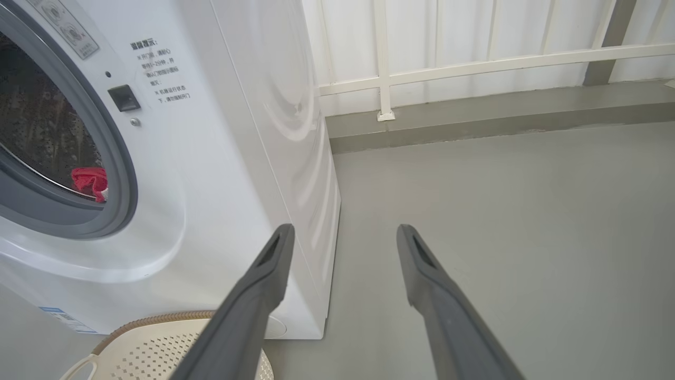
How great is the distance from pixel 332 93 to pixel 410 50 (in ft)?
1.063

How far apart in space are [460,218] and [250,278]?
658 millimetres

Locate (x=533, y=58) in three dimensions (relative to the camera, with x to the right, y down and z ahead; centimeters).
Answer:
(68.8, -45.4, 88.1)

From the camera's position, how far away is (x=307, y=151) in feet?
1.477

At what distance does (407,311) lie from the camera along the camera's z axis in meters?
0.481

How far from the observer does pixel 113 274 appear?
394 mm

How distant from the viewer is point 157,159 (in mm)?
265

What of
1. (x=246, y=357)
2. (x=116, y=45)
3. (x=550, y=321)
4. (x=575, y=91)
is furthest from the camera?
(x=575, y=91)

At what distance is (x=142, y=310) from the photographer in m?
0.435

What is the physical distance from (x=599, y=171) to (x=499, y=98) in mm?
467

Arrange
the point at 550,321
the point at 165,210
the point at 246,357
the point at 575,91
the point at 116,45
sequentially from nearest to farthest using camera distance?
the point at 246,357 < the point at 116,45 < the point at 165,210 < the point at 550,321 < the point at 575,91

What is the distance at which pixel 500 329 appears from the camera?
1.390ft

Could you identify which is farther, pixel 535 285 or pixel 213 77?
pixel 535 285

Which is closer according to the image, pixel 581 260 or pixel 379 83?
pixel 581 260

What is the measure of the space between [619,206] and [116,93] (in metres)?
0.921

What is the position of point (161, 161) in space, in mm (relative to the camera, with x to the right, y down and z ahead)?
(-182, -28, 266)

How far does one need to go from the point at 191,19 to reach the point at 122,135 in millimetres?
150

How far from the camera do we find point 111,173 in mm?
279

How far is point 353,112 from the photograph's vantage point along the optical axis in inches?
43.13

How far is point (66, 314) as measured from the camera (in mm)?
489

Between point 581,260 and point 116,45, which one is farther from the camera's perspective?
point 581,260

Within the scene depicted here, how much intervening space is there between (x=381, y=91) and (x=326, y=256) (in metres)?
0.688

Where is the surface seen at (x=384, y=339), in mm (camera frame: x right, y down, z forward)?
(83, 265, 450)
